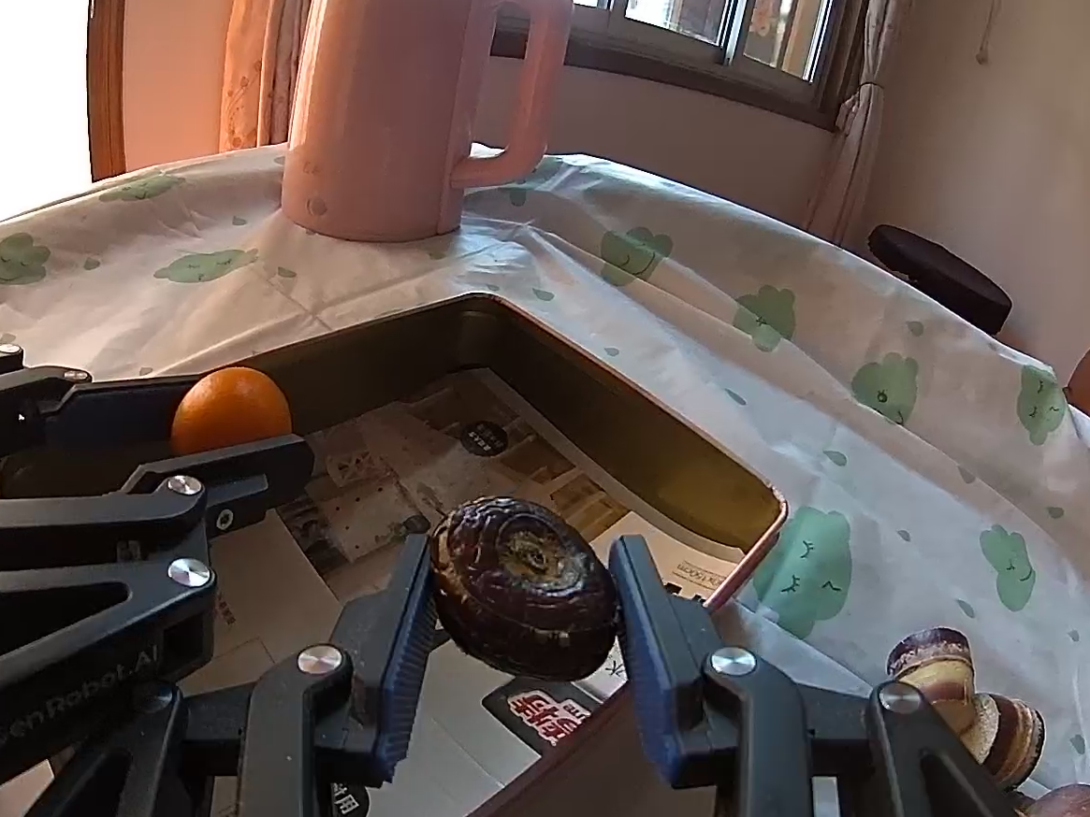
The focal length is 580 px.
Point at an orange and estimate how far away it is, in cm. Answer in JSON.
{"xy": [230, 406], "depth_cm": 13.5}
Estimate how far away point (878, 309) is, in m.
0.318
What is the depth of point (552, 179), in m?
0.412
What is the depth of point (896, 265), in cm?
160.0
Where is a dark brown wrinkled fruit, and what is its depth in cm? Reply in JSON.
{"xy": [526, 596], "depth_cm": 9.7}
